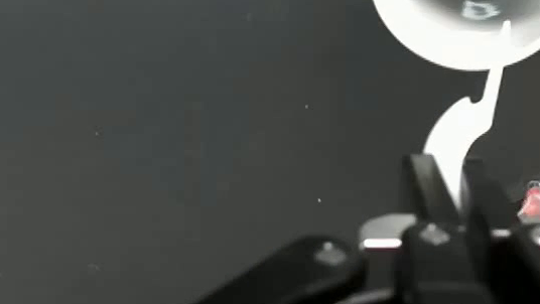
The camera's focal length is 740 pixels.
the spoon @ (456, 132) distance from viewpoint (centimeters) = 17.8
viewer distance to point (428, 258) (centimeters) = 12.0
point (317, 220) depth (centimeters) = 52.5
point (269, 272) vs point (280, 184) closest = point (269, 272)
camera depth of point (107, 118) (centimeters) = 53.9
